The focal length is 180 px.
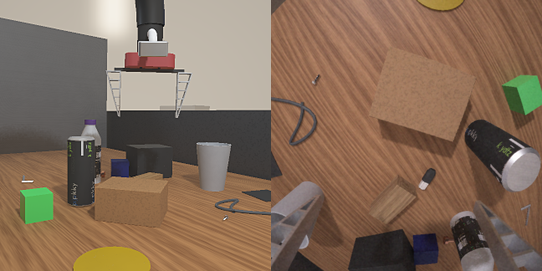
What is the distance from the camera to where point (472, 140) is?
0.827 feet

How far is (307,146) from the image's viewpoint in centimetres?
28.8

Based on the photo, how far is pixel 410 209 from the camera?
33.2 centimetres

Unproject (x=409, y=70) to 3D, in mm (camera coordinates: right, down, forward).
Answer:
(4, -75, 203)

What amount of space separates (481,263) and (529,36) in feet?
1.25

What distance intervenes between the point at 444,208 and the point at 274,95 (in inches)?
14.92

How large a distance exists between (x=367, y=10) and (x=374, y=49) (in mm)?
66

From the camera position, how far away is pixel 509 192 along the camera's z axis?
0.33 meters

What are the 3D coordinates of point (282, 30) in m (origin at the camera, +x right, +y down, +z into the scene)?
(-0.207, -0.178, 0.225)

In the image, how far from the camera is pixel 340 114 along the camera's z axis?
0.899 feet

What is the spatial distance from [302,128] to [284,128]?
3.9 cm

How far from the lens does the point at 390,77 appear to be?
0.20 m

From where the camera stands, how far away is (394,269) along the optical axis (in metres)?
0.27

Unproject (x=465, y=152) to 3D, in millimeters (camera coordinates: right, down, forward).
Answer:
(99, 29, 300)

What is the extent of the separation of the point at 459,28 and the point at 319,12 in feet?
0.72

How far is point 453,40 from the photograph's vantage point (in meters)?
0.24

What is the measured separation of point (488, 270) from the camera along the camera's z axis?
21.0 centimetres
